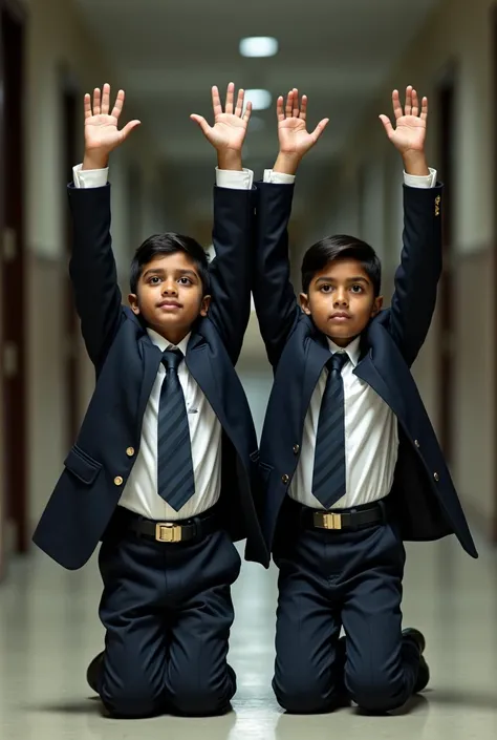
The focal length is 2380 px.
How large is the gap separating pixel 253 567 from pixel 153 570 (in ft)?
13.9

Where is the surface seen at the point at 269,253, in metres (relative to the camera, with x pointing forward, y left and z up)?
(5.66, -0.05, 0.28)

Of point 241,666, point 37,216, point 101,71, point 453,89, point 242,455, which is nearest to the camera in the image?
point 242,455

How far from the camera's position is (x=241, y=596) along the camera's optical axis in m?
8.62

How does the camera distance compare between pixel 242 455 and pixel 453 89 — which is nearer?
pixel 242 455

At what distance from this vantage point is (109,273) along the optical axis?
555 cm

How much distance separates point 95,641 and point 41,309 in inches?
172

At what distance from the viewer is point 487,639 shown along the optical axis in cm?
734

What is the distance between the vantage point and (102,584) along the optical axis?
9117mm

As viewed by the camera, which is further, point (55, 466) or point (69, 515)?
point (55, 466)

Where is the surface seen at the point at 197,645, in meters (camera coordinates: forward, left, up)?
(5.61, 0.12, -0.65)

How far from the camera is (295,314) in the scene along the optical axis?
5.87m

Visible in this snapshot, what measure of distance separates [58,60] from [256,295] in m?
7.49

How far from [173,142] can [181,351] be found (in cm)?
2231

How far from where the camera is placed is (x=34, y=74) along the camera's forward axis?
11.3m

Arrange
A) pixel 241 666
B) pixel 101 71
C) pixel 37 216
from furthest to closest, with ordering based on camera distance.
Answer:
pixel 101 71 > pixel 37 216 > pixel 241 666

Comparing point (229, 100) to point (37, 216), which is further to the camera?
point (37, 216)

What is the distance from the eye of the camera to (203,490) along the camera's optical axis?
5.61 meters

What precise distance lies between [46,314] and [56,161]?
1.24 m

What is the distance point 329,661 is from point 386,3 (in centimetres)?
923

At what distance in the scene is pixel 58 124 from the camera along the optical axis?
511 inches

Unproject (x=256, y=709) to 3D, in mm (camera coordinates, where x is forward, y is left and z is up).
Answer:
(5777, -19, -822)

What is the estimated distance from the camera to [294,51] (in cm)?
1748
